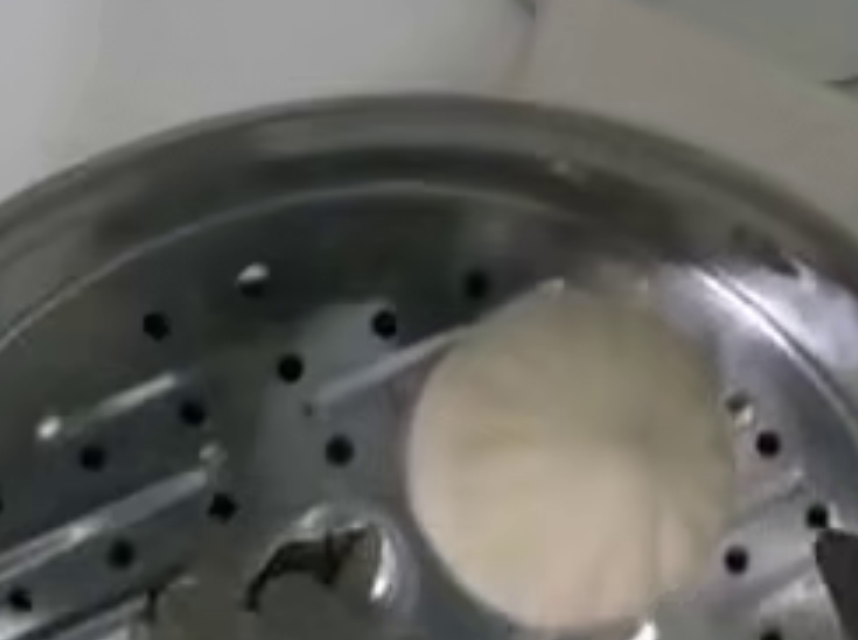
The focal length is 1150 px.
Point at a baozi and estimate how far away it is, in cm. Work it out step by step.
Location: (569, 466)
Endpoints: (440, 558), (704, 361)
Apparent span = √((704 − 440)² + (558 − 361)²) = 329 px
Physical span ≈ 7.4 cm
Depth = focal length × physical span ÷ apparent span = 1150 × 7.4 ÷ 329 = 25.9 cm
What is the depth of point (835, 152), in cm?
46.5
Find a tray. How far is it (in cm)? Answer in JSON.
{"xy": [85, 543], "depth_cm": 26.4}
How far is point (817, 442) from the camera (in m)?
0.273
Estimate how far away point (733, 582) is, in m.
0.288
